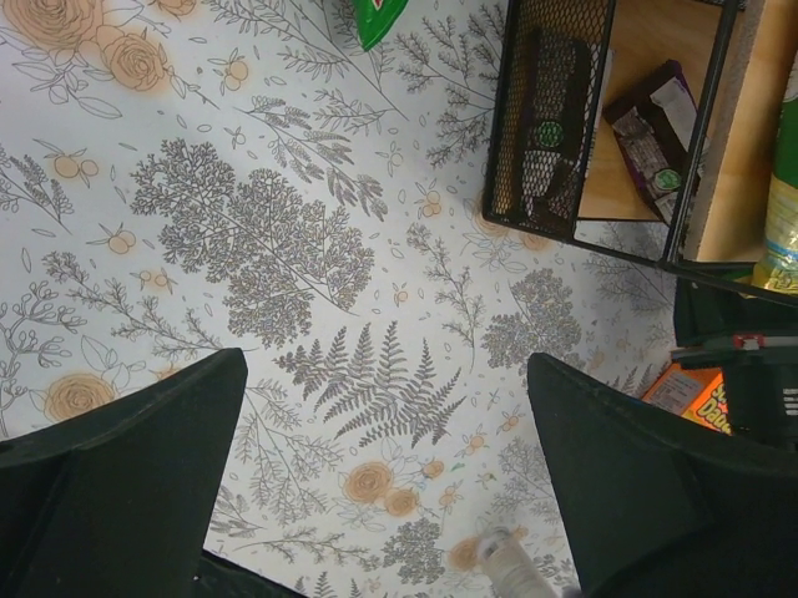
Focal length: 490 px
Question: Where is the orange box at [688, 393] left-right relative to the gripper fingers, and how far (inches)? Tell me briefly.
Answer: Around 10.7 inches right.

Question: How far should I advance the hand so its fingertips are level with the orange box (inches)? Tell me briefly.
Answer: 5.4 inches or so.

